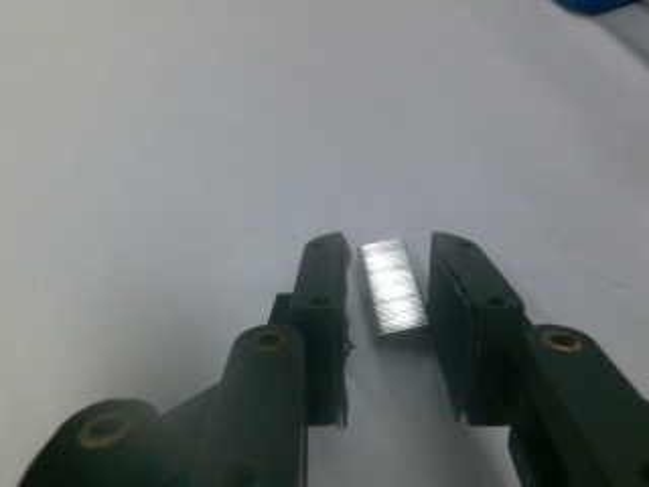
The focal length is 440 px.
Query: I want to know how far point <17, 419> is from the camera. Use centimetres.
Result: 10.7 centimetres.
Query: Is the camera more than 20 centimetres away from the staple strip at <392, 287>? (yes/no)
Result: No.
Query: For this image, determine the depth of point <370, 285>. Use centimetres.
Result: 9.6 centimetres.
